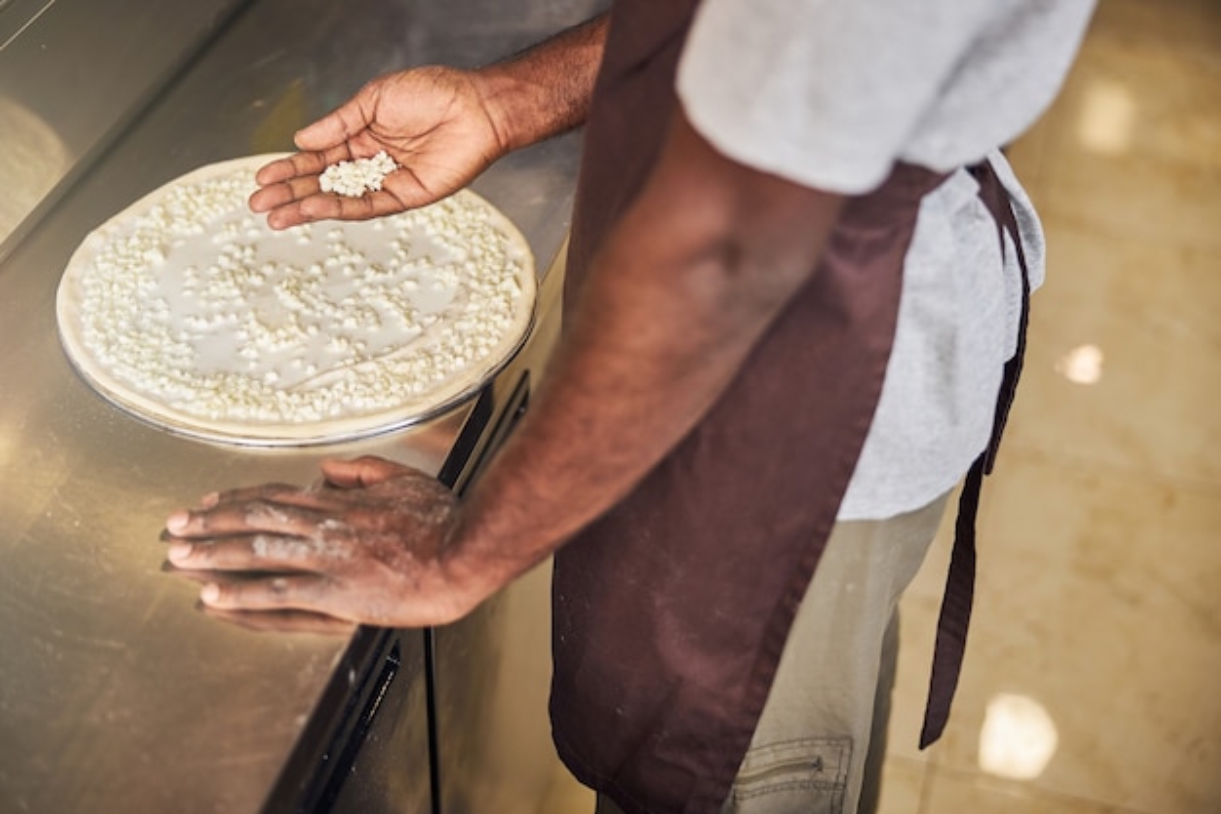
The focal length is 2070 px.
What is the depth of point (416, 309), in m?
1.519
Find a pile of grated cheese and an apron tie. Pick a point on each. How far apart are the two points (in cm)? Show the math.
Pile of grated cheese: pixel (357, 174), depth ≈ 155.5 cm
Apron tie: pixel (968, 496), depth ≈ 152.4 cm
Offset across the image ≈ 51.3 cm
Depth offset = 155.5 - 152.4 = 3.1 cm
Straight-line distance = √(offset across the image² + depth offset²) = √(51.3² + 3.1²) = 51.4 cm
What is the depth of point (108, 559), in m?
1.347
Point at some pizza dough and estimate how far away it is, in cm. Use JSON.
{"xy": [291, 313], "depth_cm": 151.2}
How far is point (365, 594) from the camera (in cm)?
126.0
